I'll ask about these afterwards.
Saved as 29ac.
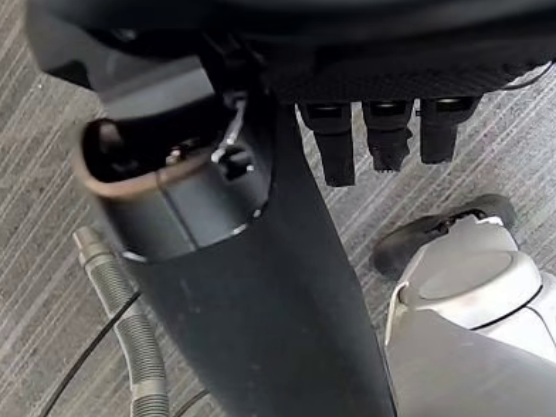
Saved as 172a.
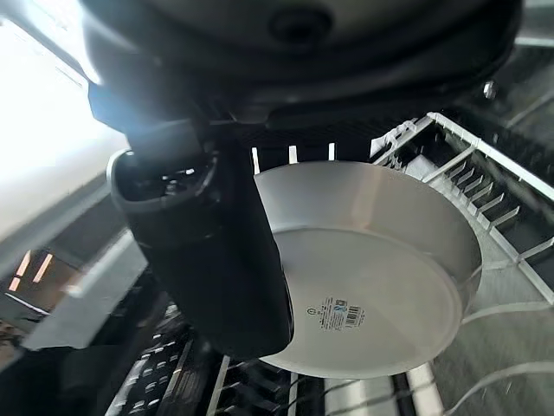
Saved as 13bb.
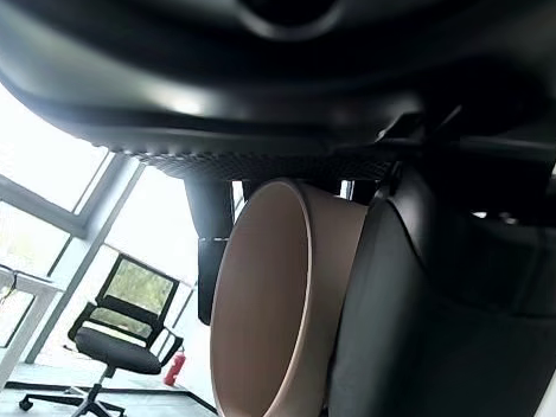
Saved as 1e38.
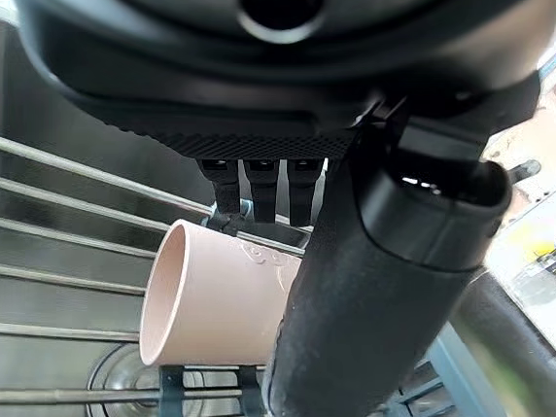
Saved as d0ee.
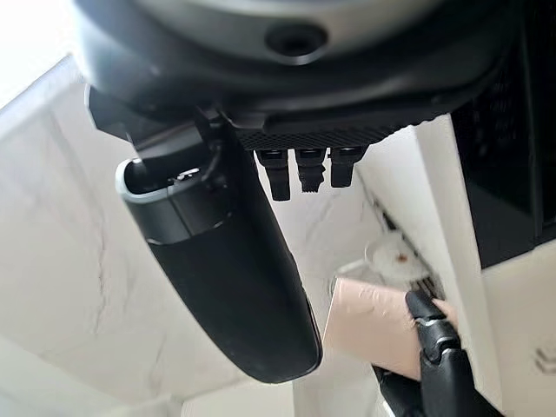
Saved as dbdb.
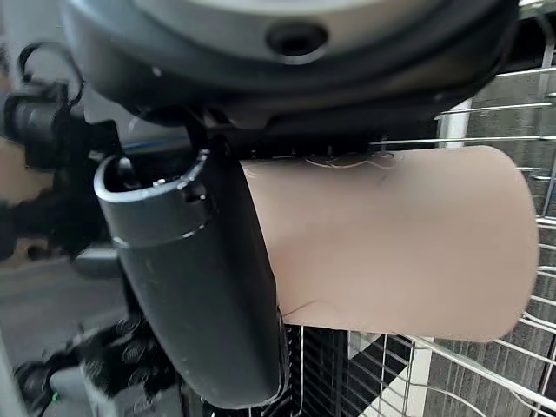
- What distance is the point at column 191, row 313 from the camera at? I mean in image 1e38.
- Roughly 17.8 cm
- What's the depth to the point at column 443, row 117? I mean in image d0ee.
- Roughly 31.0 cm
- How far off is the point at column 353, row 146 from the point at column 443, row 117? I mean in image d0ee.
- Roughly 30.0 cm
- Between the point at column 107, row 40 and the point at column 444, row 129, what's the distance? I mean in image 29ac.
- Roughly 8.8 cm
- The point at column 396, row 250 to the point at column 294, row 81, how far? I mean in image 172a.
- Roughly 7.2 cm
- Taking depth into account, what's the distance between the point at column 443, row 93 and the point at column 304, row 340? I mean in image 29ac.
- Roughly 5.5 cm
